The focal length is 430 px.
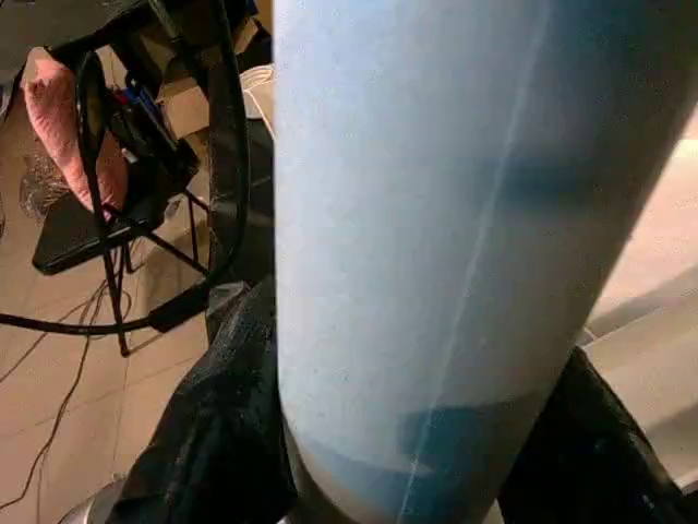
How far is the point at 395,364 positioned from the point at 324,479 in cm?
2.8

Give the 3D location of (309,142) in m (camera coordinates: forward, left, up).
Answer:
(0.049, 0.005, 0.014)

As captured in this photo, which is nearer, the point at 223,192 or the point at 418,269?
the point at 418,269

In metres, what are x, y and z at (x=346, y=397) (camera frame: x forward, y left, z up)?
(0.060, 0.000, -0.018)

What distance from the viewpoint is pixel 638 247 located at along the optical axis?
22.3 cm

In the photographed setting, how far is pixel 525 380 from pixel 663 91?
0.123 feet

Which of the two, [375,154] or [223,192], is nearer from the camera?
[375,154]

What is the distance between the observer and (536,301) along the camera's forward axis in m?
0.051

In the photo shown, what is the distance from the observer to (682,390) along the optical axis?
172mm

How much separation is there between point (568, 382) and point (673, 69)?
0.157 feet

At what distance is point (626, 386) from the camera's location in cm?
17.8

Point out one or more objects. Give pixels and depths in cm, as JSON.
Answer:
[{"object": "leg", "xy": [436, 218], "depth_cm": 4.6}]

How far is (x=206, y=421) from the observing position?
0.200 ft

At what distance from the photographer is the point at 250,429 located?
0.065m

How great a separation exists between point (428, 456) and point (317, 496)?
2.2cm

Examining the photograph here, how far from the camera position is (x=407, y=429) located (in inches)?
2.38

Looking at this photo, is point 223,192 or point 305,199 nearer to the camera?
point 305,199

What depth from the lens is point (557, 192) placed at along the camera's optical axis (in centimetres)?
4.5
